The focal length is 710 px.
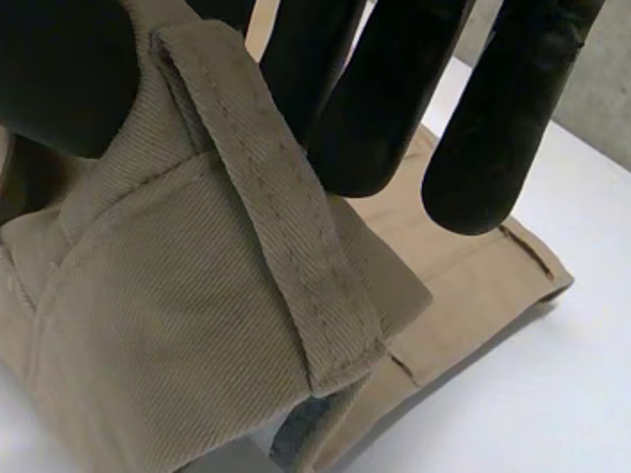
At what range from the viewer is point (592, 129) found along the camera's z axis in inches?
26.15

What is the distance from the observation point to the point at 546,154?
0.599 m

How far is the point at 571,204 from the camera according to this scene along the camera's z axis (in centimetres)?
53.8

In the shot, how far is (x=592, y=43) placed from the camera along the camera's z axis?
2.121ft

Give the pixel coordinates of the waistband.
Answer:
(226, 240)
